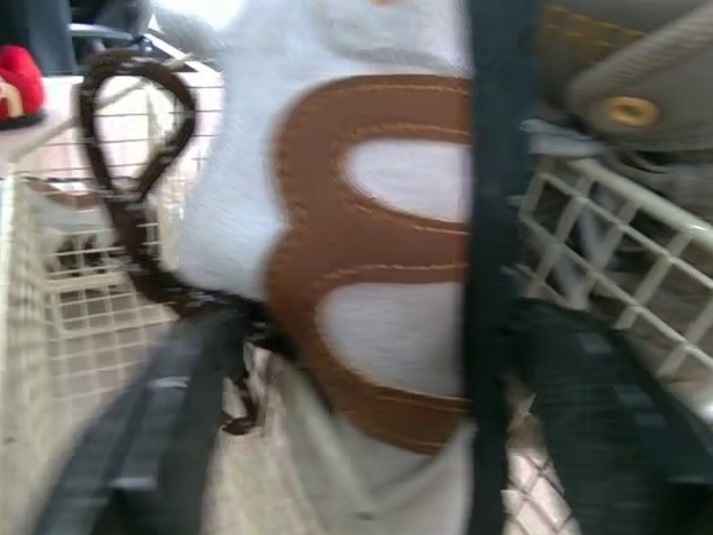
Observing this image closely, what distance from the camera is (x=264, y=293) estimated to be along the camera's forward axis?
9.9cm

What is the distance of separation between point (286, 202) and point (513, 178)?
0.04m

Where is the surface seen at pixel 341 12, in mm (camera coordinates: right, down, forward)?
(-3, -45, 92)

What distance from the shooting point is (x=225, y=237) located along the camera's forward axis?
9.8cm

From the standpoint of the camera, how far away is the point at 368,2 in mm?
91

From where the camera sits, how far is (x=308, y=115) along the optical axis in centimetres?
9.4

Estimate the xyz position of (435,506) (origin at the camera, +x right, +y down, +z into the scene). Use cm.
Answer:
(1.6, 4.9, 10.7)

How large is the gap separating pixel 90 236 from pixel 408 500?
0.25m

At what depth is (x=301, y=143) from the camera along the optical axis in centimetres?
9.5

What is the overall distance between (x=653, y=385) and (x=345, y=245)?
0.171 ft

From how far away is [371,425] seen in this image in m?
0.10

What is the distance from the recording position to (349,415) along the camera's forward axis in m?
0.10

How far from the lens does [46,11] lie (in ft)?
2.91

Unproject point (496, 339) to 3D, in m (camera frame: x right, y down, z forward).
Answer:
(0.026, 0.013, 0.097)

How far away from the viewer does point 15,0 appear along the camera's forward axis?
0.85 m

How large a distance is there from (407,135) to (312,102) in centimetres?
1.8
